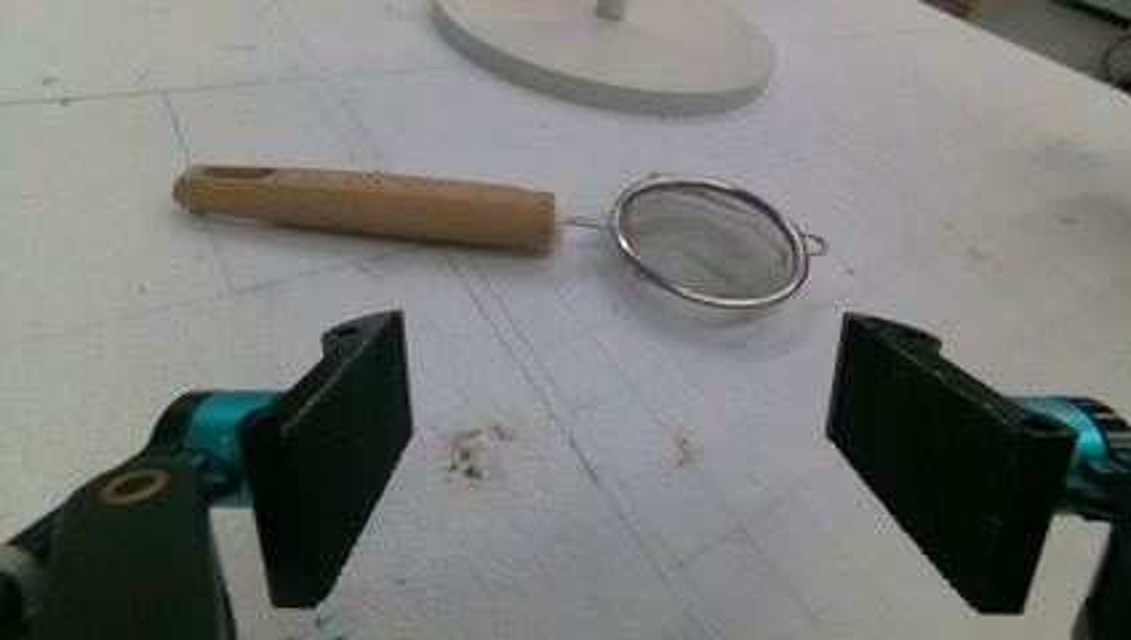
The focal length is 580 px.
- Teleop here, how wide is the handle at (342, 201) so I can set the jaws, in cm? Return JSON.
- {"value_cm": 1.9}
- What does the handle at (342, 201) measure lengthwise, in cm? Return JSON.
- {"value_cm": 12.2}
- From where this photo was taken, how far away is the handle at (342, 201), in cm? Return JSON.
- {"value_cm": 18.5}
